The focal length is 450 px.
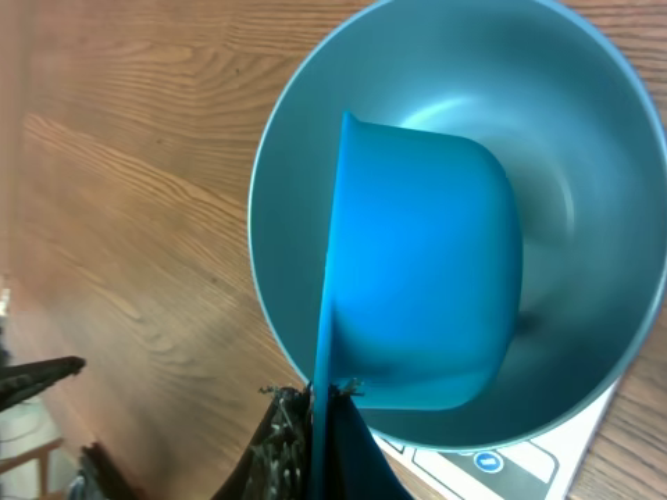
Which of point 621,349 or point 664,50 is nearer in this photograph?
point 621,349

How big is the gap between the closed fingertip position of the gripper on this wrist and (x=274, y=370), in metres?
0.272

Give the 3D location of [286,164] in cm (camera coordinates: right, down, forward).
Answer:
(-2.3, -4.2, 22.0)

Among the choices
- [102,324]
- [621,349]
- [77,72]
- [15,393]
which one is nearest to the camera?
[621,349]

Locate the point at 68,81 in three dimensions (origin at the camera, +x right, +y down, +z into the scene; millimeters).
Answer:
(-363, -232, 605)

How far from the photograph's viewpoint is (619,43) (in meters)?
0.209

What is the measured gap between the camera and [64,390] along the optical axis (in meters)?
0.629

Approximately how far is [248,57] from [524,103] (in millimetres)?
256

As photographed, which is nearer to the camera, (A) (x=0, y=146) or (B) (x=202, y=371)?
(B) (x=202, y=371)

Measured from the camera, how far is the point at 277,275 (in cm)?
22.1

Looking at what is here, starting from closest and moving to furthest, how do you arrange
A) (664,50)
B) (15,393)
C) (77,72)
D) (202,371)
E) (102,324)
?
(664,50), (15,393), (202,371), (102,324), (77,72)

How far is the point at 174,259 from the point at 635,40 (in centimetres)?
39.3

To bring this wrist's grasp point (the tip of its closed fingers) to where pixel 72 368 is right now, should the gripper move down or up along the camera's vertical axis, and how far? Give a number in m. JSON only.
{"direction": "down", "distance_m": 0.032}

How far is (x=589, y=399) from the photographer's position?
0.127 m

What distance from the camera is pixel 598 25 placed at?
214 mm

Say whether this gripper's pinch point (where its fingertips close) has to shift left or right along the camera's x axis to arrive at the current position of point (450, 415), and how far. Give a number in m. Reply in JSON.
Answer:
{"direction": "right", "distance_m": 0.046}

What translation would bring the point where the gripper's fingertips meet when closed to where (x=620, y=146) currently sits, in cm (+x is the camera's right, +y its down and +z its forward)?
(9.8, -6.9, 5.7)

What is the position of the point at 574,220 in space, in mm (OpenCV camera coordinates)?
(100, -12, 189)

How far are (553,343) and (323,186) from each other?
0.129 metres

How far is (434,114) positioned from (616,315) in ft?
0.401

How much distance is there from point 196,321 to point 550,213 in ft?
1.079

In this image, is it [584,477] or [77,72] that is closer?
[584,477]

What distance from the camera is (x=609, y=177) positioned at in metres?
0.169

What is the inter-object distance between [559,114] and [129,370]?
49.8cm

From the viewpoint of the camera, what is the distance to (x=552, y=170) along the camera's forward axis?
19.4 centimetres

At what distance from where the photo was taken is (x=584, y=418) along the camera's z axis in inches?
7.94

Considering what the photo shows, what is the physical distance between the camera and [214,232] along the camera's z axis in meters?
0.402
